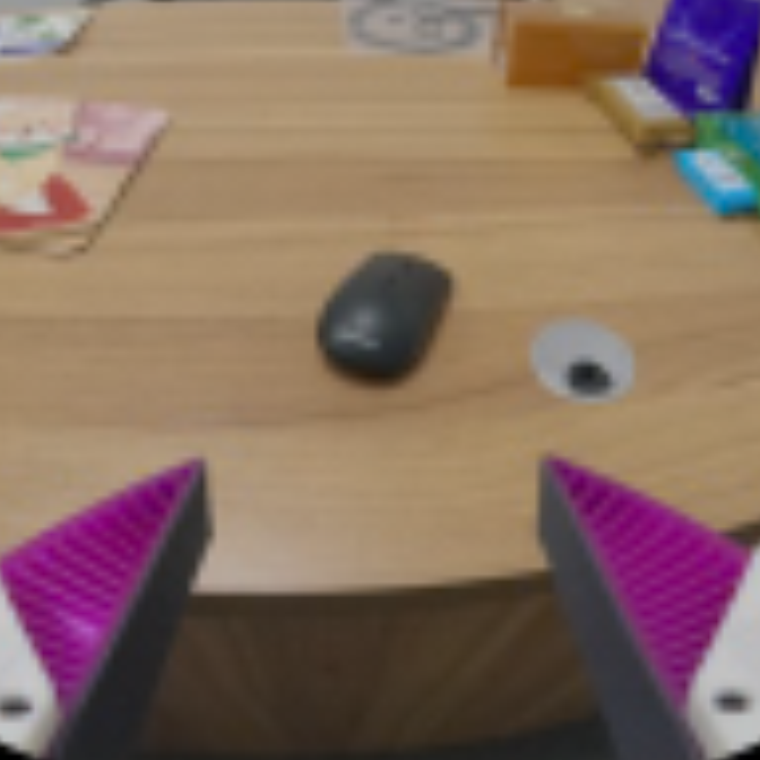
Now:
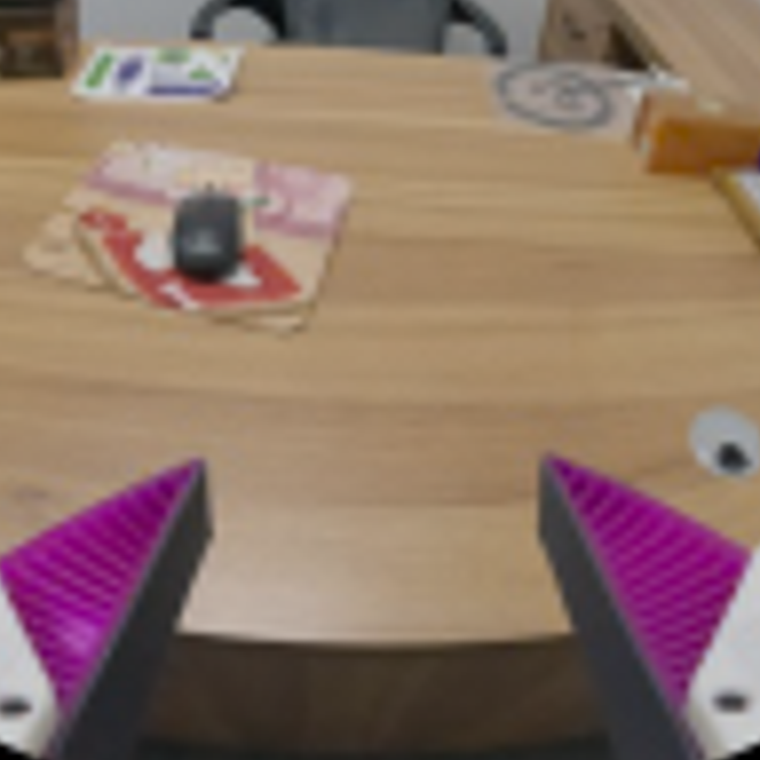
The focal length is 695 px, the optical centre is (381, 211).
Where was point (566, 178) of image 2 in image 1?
[411, 95]
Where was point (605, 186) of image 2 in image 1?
[456, 101]
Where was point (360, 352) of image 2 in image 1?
[140, 270]
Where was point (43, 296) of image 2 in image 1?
out of view
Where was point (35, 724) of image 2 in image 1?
on the gripper
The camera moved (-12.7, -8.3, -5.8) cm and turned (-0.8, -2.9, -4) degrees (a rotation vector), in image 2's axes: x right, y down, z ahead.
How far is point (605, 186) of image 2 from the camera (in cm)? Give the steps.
In image 1: (456, 101)
Lens distortion: too large to triangulate
Estimated depth ~ 72.3 cm
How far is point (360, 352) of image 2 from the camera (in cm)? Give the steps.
In image 1: (140, 270)
Lens distortion: too large to triangulate
Estimated depth ~ 51.7 cm
